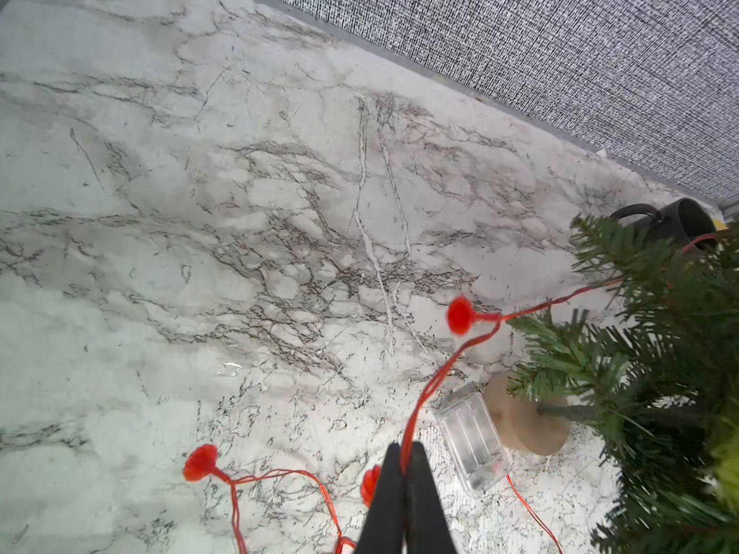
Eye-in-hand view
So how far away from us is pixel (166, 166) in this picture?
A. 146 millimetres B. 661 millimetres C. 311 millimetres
C. 311 millimetres
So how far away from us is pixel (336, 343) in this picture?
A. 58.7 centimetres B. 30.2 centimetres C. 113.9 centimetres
B. 30.2 centimetres
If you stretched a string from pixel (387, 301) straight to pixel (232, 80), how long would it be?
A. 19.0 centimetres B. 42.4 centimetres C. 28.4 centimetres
C. 28.4 centimetres
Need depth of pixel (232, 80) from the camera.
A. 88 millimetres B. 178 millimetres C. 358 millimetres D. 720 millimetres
C. 358 millimetres
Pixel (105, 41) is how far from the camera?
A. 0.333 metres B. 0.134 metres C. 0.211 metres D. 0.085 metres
A. 0.333 metres
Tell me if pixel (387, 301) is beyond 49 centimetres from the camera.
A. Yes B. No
B. No
